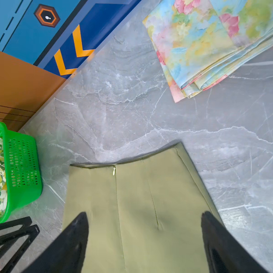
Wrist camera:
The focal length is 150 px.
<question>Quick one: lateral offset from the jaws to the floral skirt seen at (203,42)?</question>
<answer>9.8 centimeters to the right</answer>
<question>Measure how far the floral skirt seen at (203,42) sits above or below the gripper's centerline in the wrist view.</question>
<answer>9.7 centimeters up</answer>
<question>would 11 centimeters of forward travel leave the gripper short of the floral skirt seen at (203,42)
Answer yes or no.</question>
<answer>yes</answer>
